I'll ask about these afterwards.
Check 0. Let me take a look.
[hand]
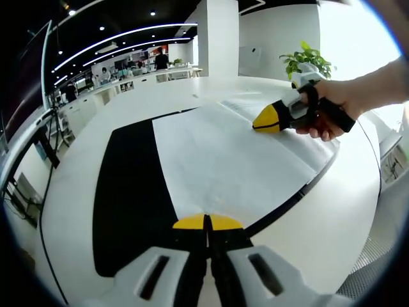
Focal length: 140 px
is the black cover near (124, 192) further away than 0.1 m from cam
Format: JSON {"result": true}
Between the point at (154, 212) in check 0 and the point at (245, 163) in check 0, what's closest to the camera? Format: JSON {"result": "point at (154, 212) in check 0"}
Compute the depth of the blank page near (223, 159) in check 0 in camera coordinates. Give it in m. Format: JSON {"result_m": 0.182}
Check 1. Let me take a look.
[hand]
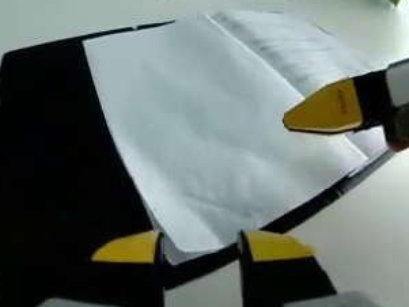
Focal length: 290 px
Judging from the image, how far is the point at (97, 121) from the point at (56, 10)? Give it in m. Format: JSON {"result_m": 0.299}
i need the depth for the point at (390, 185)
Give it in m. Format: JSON {"result_m": 0.219}
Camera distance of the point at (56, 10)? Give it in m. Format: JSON {"result_m": 0.386}
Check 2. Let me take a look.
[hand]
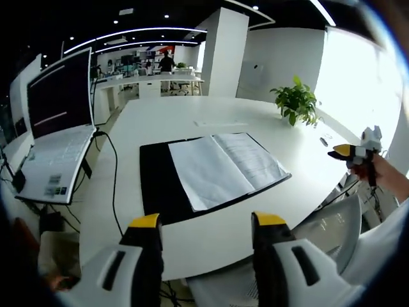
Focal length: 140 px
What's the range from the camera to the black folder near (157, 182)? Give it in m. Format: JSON {"result_m": 0.353}
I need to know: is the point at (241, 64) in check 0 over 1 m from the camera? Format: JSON {"result": true}
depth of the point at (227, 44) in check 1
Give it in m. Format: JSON {"result_m": 0.329}
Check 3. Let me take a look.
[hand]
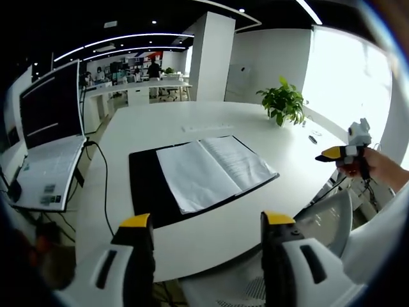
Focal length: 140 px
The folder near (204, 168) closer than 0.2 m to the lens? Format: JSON {"result": false}
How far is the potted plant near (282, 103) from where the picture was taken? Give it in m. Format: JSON {"result_m": 0.798}
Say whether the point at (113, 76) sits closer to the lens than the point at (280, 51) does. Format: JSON {"result": false}
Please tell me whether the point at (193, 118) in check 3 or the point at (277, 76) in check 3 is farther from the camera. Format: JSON {"result": "point at (277, 76) in check 3"}
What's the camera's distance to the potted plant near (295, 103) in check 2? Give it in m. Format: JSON {"result_m": 0.741}
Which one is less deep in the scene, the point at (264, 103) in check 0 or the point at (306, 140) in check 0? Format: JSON {"result": "point at (306, 140) in check 0"}
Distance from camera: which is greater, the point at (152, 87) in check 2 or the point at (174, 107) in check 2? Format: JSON {"result": "point at (152, 87) in check 2"}
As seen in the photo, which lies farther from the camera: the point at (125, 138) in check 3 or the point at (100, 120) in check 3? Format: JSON {"result": "point at (100, 120) in check 3"}
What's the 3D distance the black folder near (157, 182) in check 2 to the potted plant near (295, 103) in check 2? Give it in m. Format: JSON {"result_m": 0.955}
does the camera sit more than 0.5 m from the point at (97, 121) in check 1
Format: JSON {"result": false}
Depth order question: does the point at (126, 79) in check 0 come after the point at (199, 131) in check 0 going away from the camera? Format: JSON {"result": true}
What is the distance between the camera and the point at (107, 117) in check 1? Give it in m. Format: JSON {"result_m": 0.238}
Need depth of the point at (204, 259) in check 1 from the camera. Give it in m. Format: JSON {"result_m": 0.170}
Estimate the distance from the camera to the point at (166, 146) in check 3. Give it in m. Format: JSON {"result_m": 0.537}
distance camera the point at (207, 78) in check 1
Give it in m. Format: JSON {"result_m": 0.286}
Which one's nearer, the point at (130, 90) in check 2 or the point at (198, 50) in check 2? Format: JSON {"result": "point at (130, 90) in check 2"}
